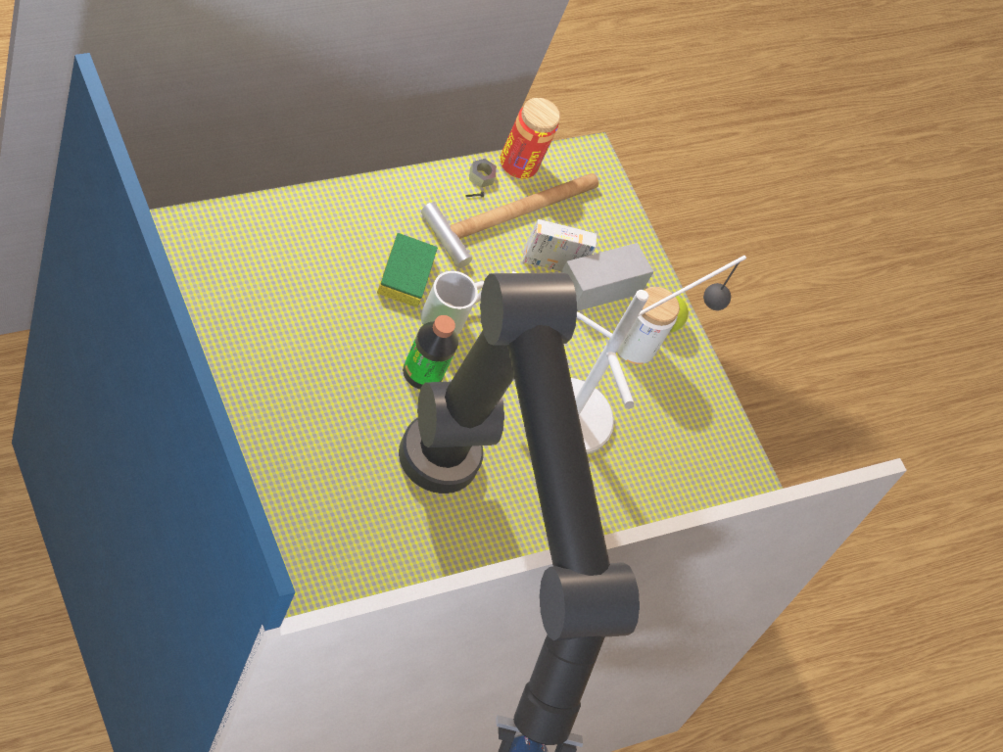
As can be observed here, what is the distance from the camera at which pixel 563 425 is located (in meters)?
2.650

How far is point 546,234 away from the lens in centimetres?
324.8

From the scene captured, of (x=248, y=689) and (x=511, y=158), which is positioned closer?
(x=248, y=689)

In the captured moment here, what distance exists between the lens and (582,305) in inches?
128.98

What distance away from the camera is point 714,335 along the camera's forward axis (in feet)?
13.755

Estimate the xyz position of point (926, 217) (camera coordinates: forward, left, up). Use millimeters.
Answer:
(4511, -898, 335)

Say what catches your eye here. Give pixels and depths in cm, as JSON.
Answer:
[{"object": "sponge", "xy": [407, 270], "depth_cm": 320.5}, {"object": "ball", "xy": [717, 297], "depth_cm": 306.0}]

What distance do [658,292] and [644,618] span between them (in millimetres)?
491

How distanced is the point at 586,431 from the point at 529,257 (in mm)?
310

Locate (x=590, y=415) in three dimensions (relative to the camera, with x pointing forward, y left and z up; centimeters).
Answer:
(317.7, -13.2, -5.9)

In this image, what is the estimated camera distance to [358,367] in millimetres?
3127

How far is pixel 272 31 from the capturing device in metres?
3.302

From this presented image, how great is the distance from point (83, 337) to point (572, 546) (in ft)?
2.806

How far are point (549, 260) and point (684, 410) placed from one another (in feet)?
1.029

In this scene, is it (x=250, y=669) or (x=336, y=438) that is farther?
(x=336, y=438)

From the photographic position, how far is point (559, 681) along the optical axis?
2661 mm

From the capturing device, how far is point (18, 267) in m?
3.597

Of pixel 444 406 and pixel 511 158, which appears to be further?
pixel 511 158
